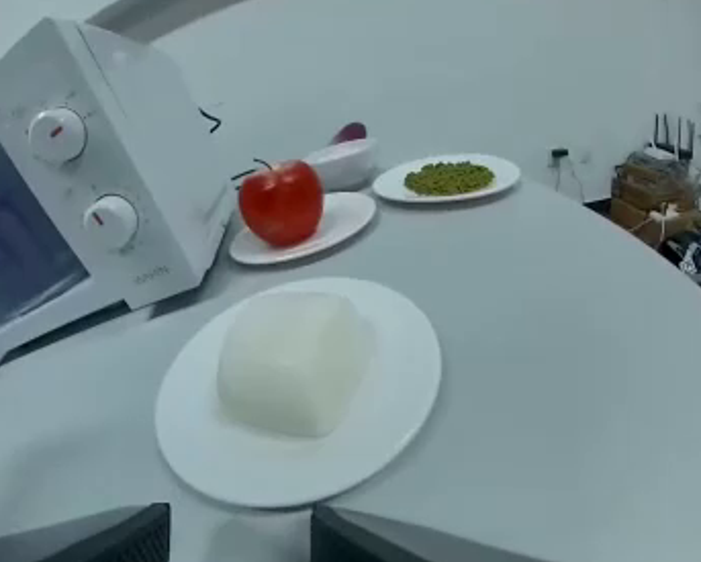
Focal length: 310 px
Pixel [11, 403] is how far from the camera? Roughly is fine. Tell me briefly.
Answer:
Pixel [11, 403] lies at roughly 0.19m from the camera.
Does the camera see the plate seen at [391, 393] from a shorter distance than pixel [462, 240]?
Answer:
Yes
Based on this photo, what's the distance between pixel [473, 507] and the plate seen at [391, 393]? Roughly is fine. Tell me briefly.
Answer:
Between pixel [473, 507] and the plate seen at [391, 393], the distance is 0.06m.
What's the camera depth reading for pixel [182, 370]? Roughly is fine. Tell me briefly.
Answer:
Seen from the camera, pixel [182, 370] lies at a depth of 0.17m.
